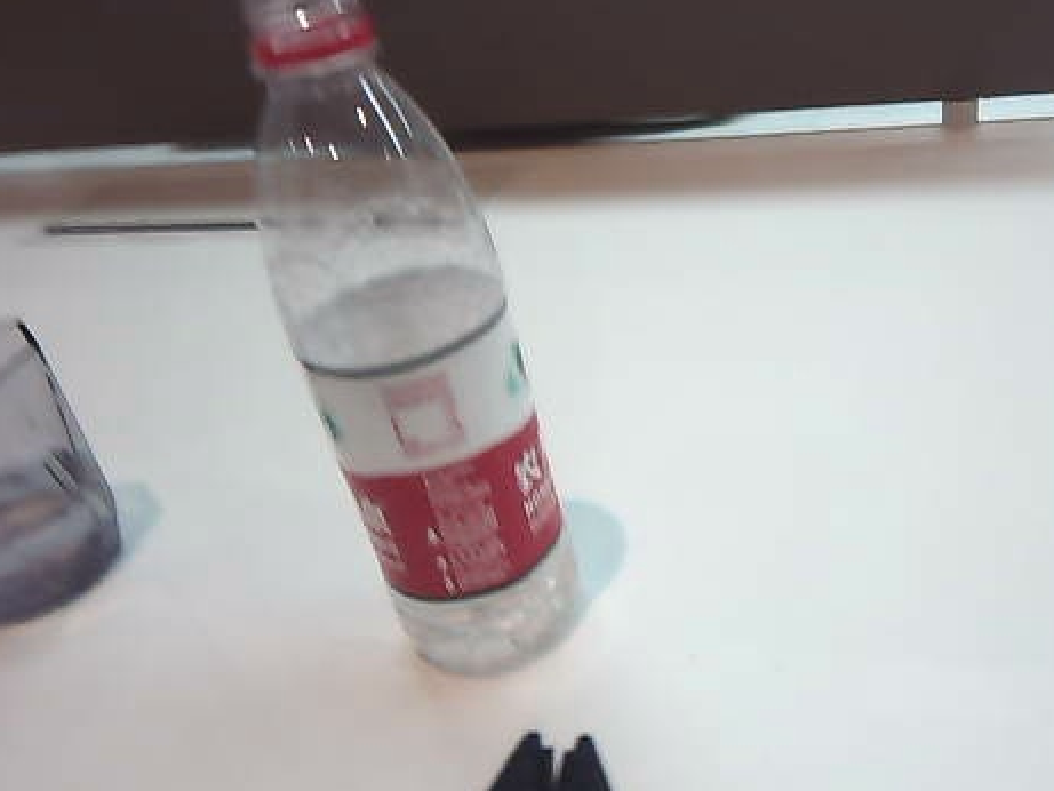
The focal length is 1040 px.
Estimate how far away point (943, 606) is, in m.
0.353
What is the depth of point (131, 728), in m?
0.359
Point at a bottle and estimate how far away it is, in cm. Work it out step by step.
Pixel: (376, 236)
Edges: (296, 353), (502, 284)
Span in the image = sqrt((502 - 296)^2 + (353 - 284)^2) = 217 px
Physical span ≈ 6.1 cm
Distance = focal length * physical span / span in the image = 1040 * 6.1 / 217 = 29.2 cm
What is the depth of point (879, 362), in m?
0.486
